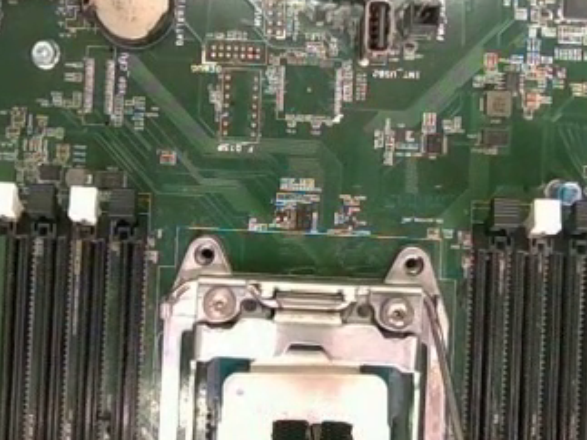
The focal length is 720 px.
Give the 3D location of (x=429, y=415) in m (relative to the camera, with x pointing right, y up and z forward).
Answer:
(0.036, -0.051, 0.194)

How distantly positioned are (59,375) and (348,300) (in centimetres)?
7.9

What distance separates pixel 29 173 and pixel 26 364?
0.167 ft

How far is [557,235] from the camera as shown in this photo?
0.19 meters

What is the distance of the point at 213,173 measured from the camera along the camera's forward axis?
0.635ft

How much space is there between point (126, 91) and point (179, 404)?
0.09 meters

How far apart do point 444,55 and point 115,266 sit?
0.344ft

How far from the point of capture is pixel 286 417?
0.603 feet

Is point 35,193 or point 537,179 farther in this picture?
point 537,179

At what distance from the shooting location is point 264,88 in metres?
0.19

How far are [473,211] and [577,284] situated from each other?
3.3 centimetres

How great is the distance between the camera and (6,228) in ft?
0.59

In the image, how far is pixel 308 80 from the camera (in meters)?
0.19

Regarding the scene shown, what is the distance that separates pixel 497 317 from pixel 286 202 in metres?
0.06

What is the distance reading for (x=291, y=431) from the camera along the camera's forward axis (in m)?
0.15

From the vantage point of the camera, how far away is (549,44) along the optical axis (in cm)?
19.5

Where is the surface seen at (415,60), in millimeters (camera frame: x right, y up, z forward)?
(33, 43, 194)

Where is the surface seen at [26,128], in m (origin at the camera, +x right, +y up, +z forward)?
(-0.072, 0.025, 0.192)

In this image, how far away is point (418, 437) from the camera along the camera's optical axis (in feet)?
0.64
